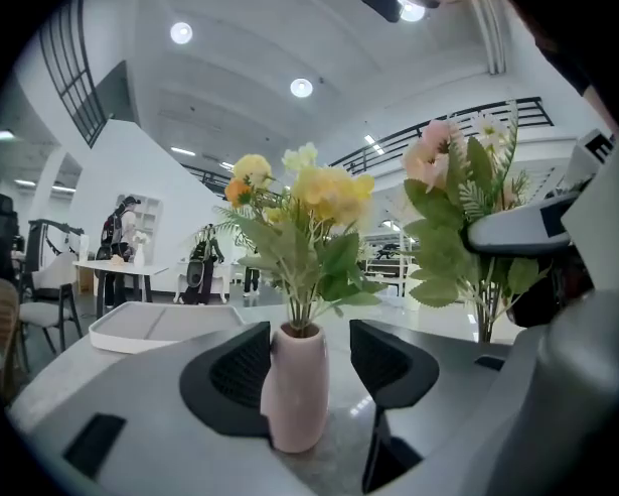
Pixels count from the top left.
(1) how about the point at 177,258, is it farther than 1.5 meters from the camera
Solution: Yes
(2) What's the range from the camera to the vase at 297,386? In meters, please. Digits only.
Solution: 0.08
(3) depth of the point at 202,296
In meters, please. Digits only.
Solution: 2.38
